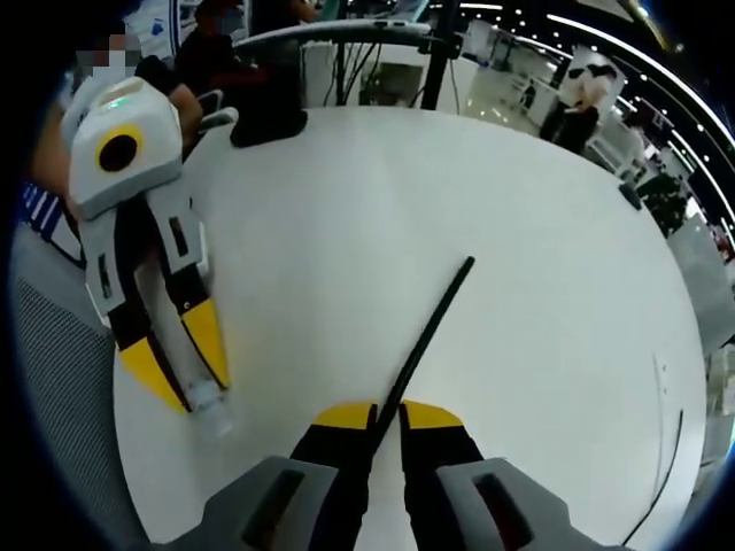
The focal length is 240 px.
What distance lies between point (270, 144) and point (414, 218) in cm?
19.3

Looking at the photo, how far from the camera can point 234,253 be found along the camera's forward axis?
0.156 meters

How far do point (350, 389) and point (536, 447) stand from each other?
133mm

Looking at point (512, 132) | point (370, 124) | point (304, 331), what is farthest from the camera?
point (512, 132)

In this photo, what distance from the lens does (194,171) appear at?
7.91 inches

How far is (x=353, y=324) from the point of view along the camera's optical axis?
14.2cm

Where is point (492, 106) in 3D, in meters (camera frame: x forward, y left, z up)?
(2.625, -1.717, 2.707)

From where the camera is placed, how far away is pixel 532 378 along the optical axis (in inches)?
5.27

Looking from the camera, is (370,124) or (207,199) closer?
(207,199)

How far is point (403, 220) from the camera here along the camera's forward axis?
7.25 inches

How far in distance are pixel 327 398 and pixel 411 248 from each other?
11.4 centimetres

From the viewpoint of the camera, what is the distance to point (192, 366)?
11.5 cm

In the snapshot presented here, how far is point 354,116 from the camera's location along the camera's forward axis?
0.889ft

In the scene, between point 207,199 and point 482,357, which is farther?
point 207,199

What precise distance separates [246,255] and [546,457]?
10.20 inches

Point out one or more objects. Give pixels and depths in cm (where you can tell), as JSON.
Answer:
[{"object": "cable", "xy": [430, 321]}, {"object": "gland", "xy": [211, 404], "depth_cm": 10.6}]

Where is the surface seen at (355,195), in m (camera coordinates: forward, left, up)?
(0.192, 0.019, 0.075)

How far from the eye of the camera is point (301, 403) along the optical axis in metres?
0.117
